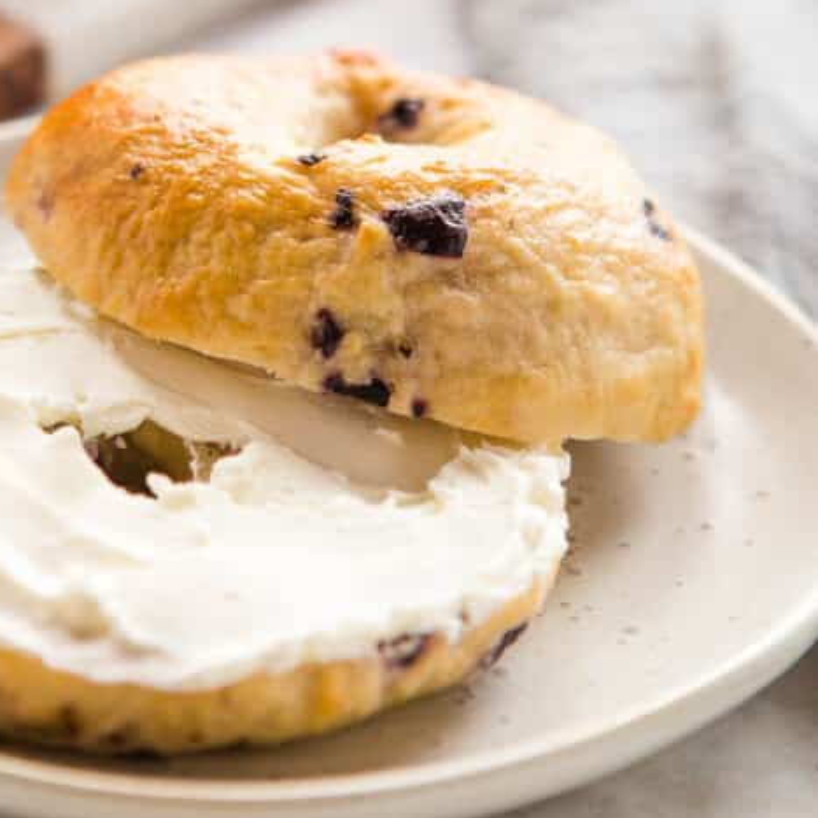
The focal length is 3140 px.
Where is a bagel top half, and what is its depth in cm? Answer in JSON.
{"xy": [370, 240], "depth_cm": 41.4}
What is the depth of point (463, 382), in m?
0.406
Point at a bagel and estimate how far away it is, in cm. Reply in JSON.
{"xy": [125, 535], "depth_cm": 38.5}
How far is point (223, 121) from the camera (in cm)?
44.1
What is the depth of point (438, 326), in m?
0.410
